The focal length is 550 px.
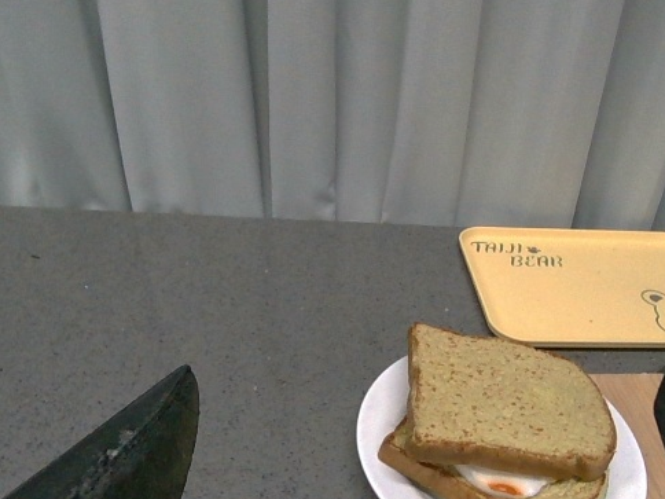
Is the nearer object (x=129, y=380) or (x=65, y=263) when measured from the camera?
(x=129, y=380)

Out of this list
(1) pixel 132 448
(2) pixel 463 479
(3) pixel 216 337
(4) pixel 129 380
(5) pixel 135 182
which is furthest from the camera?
(5) pixel 135 182

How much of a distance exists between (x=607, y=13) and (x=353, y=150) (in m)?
0.319

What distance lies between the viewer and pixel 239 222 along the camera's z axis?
0.741 m

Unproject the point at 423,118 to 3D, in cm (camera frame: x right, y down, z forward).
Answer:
(10.9, -15.4, 65.5)

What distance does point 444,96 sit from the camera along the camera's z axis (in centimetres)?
64.0

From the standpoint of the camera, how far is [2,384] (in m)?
0.464

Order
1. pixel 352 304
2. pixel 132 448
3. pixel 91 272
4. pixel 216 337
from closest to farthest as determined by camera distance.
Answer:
pixel 132 448
pixel 216 337
pixel 352 304
pixel 91 272

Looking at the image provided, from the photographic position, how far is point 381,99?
65.9cm

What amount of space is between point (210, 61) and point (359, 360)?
385 millimetres

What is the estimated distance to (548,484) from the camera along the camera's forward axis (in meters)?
0.337

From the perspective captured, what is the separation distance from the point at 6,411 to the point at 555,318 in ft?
1.655

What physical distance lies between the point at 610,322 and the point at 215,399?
15.81 inches

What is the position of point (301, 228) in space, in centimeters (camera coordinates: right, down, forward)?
(-3.9, -2.6, 72.4)

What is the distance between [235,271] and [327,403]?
0.769 ft

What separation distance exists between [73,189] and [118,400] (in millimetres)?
402

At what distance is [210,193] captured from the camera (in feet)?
2.416

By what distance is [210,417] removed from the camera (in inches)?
17.00

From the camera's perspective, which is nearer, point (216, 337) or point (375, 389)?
point (375, 389)

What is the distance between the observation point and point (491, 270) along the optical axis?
63.5 cm

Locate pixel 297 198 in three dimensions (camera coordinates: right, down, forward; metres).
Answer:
(-0.045, -0.066, 0.729)

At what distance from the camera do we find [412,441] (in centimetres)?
32.4
